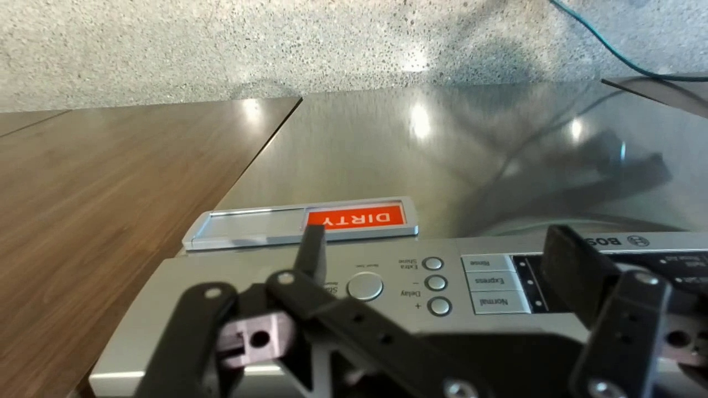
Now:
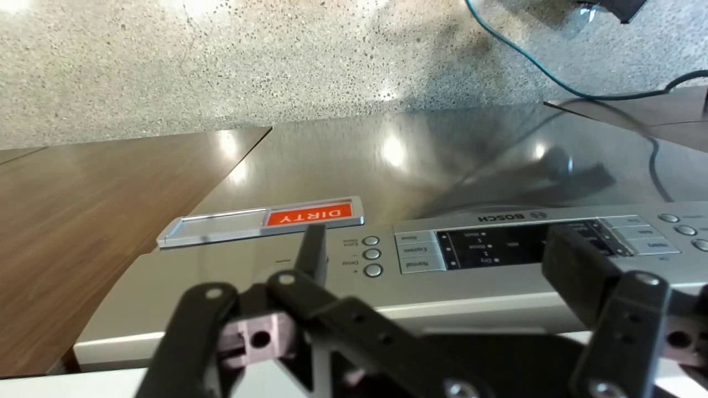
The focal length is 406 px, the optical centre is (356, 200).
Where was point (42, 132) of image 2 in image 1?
[66, 93]
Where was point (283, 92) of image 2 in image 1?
[314, 59]
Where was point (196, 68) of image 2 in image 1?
[223, 30]
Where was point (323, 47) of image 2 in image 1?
[359, 9]
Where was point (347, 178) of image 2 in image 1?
[390, 167]
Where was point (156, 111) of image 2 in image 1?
[181, 75]
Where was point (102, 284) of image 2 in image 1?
[123, 288]
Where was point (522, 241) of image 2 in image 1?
hidden
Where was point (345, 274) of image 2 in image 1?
[405, 308]
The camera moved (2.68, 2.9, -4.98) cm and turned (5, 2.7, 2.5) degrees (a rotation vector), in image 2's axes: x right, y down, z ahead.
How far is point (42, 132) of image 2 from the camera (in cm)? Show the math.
Match in image 1: (66, 93)
Lens distortion: small
Corrected for the turn = (66, 93) rotated by (-5, -2.7, -2.5) degrees = (38, 140)
Shift in y = 140 - 132 = 8 px, too small to triangulate
Depth: about 102.0 cm
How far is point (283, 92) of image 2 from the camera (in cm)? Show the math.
Match in image 1: (314, 59)
Lens distortion: small
Corrected for the turn = (314, 59) rotated by (-5, -2.7, -2.5) degrees = (291, 99)
Shift in x = 291 - 283 = 8 px, too small to triangulate
Depth: about 98.2 cm
